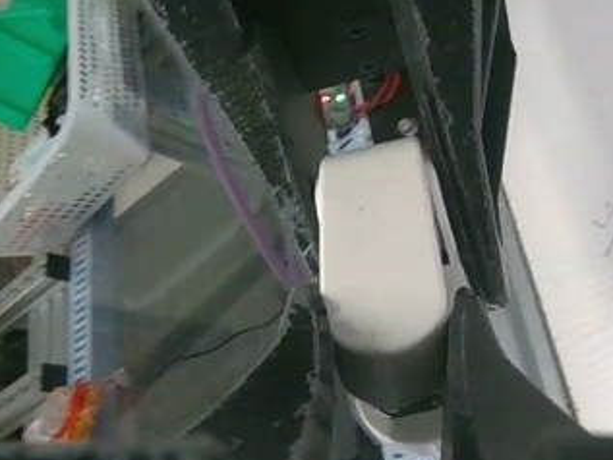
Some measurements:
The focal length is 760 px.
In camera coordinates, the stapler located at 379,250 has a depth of 5.5 in.
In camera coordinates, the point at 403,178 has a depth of 5.8 in.
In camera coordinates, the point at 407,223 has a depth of 5.6 in.
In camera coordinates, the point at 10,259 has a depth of 38.5 in.
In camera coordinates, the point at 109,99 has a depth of 28.6 in.
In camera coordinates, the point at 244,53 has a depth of 6.2 in.
